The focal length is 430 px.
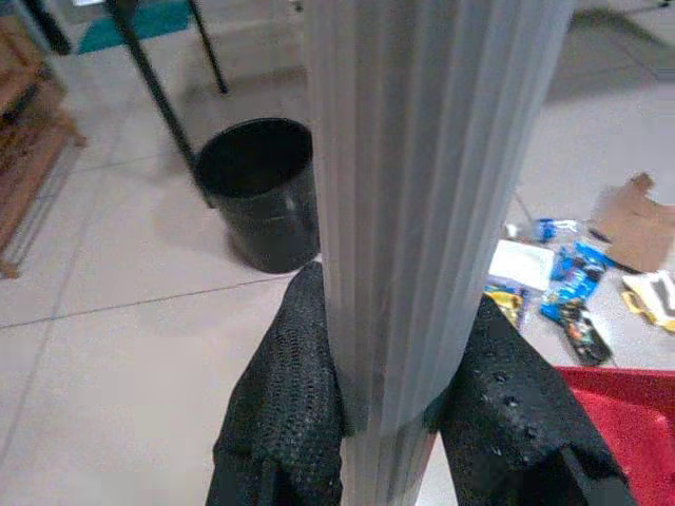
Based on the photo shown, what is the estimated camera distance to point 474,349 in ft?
0.217

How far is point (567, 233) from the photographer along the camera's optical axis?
0.891 metres

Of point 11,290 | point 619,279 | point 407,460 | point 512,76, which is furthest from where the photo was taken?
point 11,290

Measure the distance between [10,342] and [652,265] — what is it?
1.346 metres

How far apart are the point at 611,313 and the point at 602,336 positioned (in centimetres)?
5.3

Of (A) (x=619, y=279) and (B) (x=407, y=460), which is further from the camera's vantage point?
(A) (x=619, y=279)

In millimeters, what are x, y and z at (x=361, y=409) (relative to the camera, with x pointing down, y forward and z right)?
(25, 69, 3)

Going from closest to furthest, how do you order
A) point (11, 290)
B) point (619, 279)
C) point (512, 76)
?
point (512, 76), point (619, 279), point (11, 290)

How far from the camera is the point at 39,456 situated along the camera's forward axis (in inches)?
30.81

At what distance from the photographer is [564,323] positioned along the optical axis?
2.514 ft

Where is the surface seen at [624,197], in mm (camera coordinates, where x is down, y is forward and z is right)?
(-119, 925, 615)

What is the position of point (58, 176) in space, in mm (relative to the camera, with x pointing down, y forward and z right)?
(-230, 1287, -854)

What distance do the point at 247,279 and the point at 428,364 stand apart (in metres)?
0.923

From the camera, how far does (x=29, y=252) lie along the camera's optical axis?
1104 millimetres

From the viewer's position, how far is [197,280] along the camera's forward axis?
971mm

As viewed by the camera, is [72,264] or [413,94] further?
[72,264]

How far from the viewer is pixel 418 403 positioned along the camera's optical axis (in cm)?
6.6

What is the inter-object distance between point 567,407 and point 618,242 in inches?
37.77

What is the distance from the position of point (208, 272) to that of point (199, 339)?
0.557 ft

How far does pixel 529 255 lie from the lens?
2.794 feet

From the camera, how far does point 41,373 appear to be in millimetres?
884

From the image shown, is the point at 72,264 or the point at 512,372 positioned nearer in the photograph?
the point at 512,372

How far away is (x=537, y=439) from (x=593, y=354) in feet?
2.605
